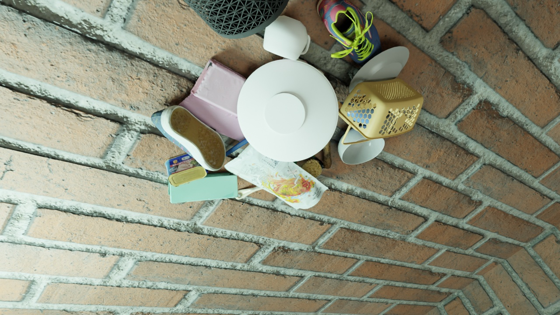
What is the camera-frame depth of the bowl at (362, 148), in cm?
116.1
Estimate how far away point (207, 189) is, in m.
1.087
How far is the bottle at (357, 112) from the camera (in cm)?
108.3
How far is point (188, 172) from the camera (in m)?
1.010
